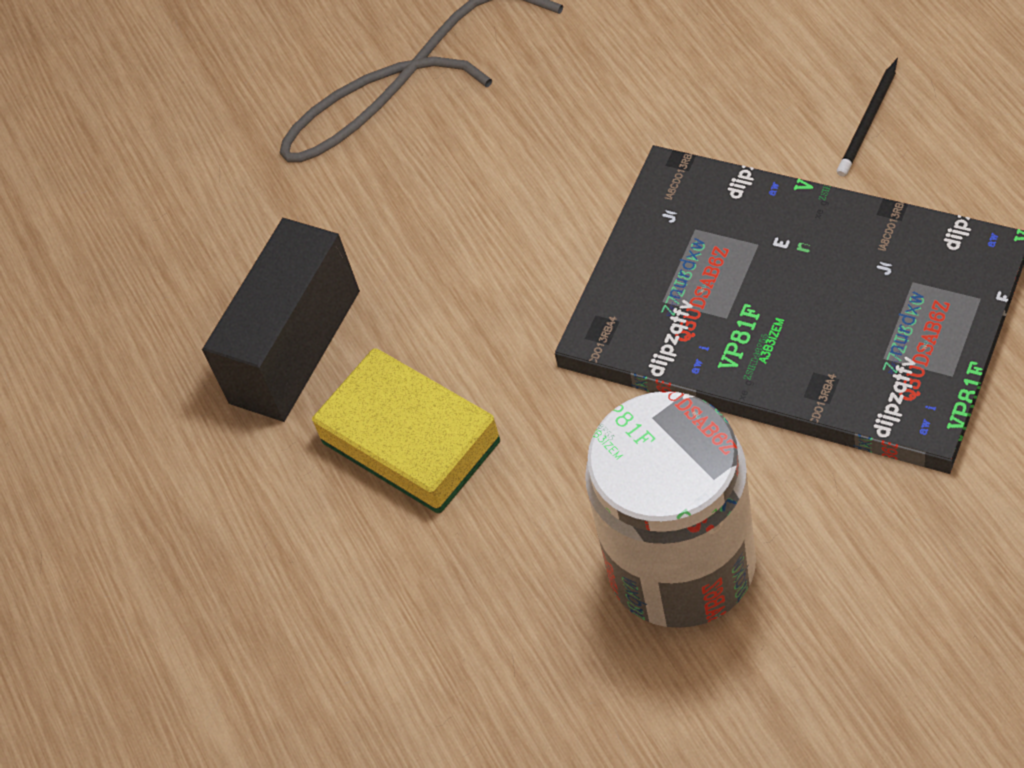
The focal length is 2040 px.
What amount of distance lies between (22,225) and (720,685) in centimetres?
58.4

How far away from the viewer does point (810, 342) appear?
1218 millimetres

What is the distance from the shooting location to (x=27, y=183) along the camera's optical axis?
1.404 metres

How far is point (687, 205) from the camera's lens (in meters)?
1.287

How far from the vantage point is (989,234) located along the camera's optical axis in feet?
4.071

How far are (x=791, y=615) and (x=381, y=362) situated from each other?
0.961ft

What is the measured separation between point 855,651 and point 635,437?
18.0 cm

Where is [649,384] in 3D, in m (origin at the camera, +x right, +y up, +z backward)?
(0.083, 0.000, -1.228)

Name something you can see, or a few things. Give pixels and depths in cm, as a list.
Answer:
- pen (867, 120): 131.4 cm

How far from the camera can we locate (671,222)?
1.282 m

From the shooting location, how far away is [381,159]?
1.367 meters

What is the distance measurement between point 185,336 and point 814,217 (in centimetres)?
40.7

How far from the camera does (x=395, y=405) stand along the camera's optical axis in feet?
4.013

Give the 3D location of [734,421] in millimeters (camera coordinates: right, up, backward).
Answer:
(132, -22, -1215)

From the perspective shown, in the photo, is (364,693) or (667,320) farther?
(667,320)

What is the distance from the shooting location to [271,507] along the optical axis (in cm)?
123.2

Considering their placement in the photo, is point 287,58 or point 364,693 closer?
point 364,693
